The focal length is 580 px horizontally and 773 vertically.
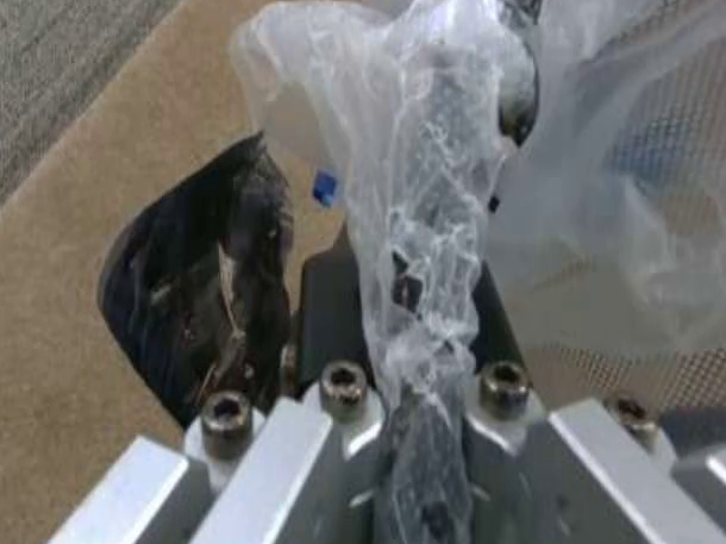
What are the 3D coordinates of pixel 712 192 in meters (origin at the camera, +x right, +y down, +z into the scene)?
(0.128, -0.022, 0.216)

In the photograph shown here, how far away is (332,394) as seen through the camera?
102 mm

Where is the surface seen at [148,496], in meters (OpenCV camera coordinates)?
(-0.030, 0.023, 0.078)

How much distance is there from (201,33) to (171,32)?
1.08 inches

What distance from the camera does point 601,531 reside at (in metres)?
0.081

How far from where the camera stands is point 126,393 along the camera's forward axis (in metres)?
0.402

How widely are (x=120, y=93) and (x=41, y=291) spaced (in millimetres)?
152

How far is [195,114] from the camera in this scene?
0.501 m

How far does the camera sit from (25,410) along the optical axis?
1.242 feet

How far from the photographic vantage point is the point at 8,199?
42.8 centimetres

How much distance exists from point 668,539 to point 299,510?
47 mm

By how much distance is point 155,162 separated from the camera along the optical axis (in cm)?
47.4

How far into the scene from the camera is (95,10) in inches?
20.54

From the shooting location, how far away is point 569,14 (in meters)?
0.138

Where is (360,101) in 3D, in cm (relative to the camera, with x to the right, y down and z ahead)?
(-0.1, -2.7, 11.9)
